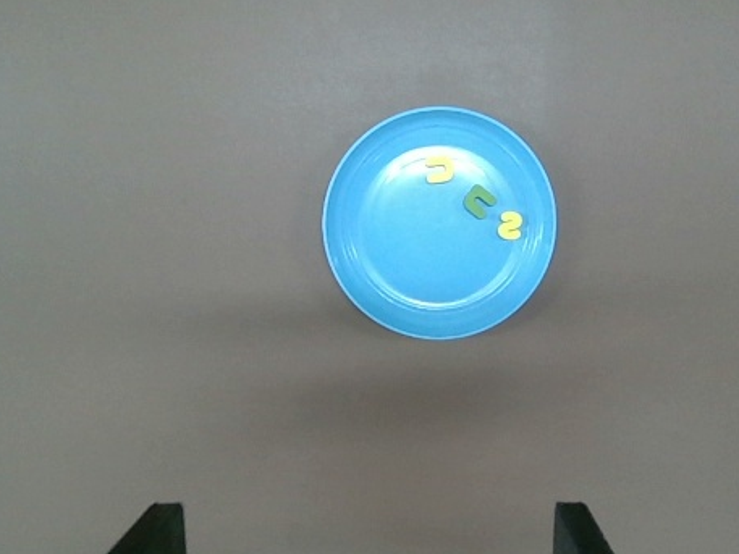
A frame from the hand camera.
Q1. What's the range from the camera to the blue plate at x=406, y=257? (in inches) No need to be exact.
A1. Its depth is about 22in.

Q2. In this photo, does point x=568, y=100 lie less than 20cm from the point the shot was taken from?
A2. nope

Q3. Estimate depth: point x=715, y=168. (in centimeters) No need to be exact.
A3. It's about 53cm away.

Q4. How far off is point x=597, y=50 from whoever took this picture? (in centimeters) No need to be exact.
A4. Somewhere near 52cm.

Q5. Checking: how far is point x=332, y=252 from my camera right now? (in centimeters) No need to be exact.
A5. I'd estimate 54cm.

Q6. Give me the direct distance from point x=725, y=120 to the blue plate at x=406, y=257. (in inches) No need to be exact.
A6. About 12in apart.

